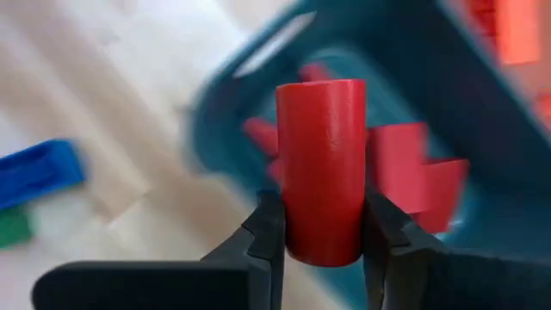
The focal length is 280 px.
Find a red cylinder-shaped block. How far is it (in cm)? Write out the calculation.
Location: (320, 106)
Endpoints: (321, 81), (321, 265)
Span in the image = 265 − 81 = 184 px
Actual span ≈ 5.5 cm
Distance = focal length × actual span / span in the image = 280 × 5.5 / 184 = 8.4 cm
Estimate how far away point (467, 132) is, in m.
0.179
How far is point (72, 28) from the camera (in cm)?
20.2
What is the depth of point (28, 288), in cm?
21.5
